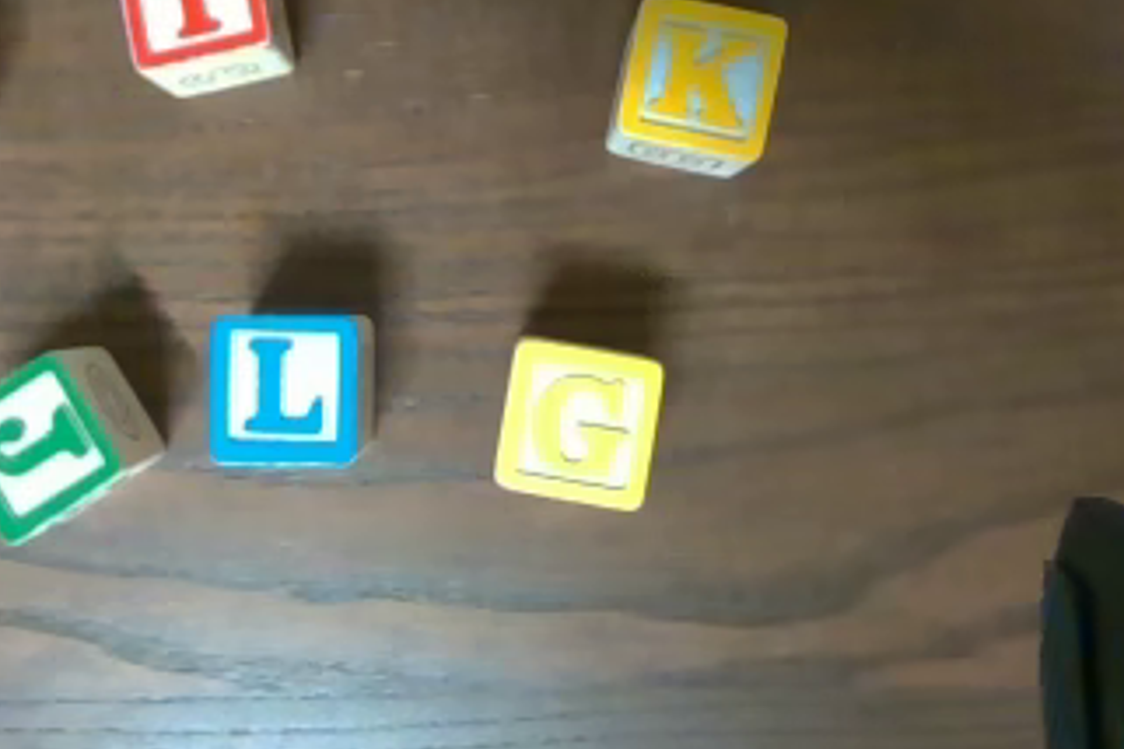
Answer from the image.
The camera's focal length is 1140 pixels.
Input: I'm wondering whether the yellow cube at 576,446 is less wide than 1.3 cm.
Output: No
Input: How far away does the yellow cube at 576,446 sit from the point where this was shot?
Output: ~228 mm
